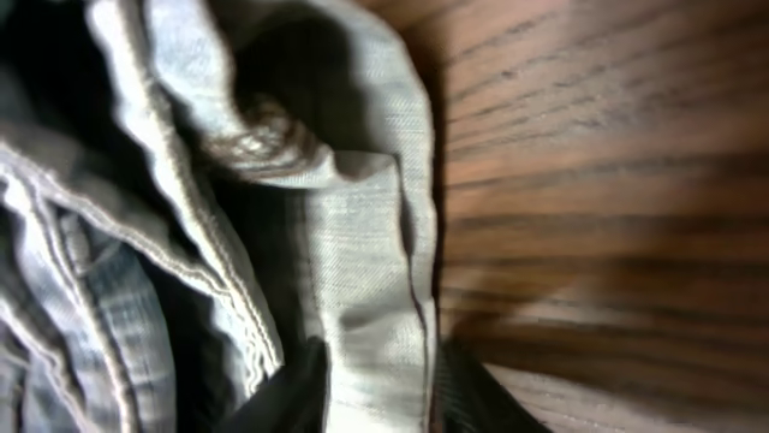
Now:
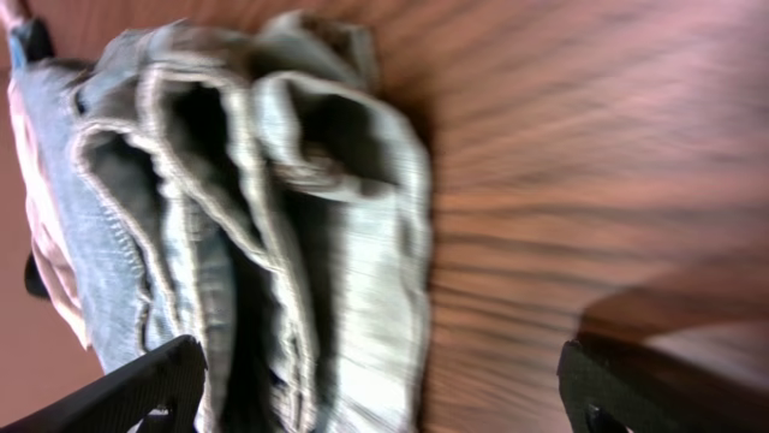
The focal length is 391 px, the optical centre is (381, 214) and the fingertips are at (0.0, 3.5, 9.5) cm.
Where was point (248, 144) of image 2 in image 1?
[145, 102]
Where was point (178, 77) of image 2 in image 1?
out of view
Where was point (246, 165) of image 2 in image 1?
[151, 139]
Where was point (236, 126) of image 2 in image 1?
[119, 70]
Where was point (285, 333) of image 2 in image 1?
[246, 377]
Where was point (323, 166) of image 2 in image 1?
[275, 132]
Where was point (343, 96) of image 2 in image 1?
[302, 6]
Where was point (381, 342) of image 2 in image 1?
[375, 372]
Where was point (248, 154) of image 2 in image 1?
[148, 119]
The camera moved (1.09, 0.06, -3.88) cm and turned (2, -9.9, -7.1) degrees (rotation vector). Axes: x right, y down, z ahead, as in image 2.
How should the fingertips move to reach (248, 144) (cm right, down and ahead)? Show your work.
Same point in image 1: (145, 102)
Lens distortion: small
With the camera's turn undone = (145, 102) rotated by (-2, 9.9, 7.1) degrees = (244, 103)
Disparity in y = 103 - 144 = -41 px
Pixels from centre = 103 - 214 = -111 px
Depth = (focal length * move down - pixels from centre * move ahead) / disparity = (391 * 0.06 - (-111) * (-3.88)) / (-41) = (23.46 - 430.68) / (-41) = -407.22 / (-41) = 9.9 cm
Right of the camera = (x - centre x) * depth / focal length = (248 - 381) * 9.9 / 391 = -3.4 cm
Down from the camera = (y - centre y) * depth / focal length = (144 - 214) * 9.9 / 391 = -1.8 cm
From the fingertips = (right, down, depth) - fingertips = (-3.4, -1.8, 9.9) - (0.0, 3.5, 9.5) = (-3.4, -5.3, 0.4) cm
Between the fingers? no
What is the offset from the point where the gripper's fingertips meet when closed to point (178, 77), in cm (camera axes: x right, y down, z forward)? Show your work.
Same point in image 1: out of view, so can't triangulate
Depth by eye ≈ 10.1 cm
Right of the camera = (x - centre x) * depth / focal length = (178 - 381) * 10.1 / 391 = -5.2 cm
Down from the camera = (y - centre y) * depth / focal length = (77 - 214) * 10.1 / 391 = -3.5 cm
From the fingertips = (right, down, depth) - fingertips = (-5.2, -3.5, 10.1) - (0.0, 3.5, 9.5) = (-5.2, -7.0, 0.6) cm
Between the fingers? no
